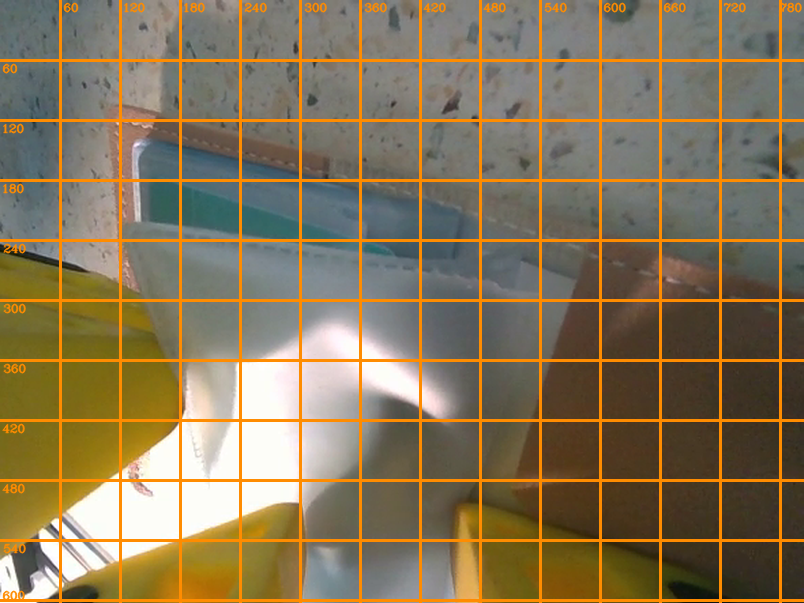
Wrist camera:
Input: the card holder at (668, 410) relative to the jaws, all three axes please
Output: right by 3.6 cm / up by 3.4 cm / back by 1.3 cm
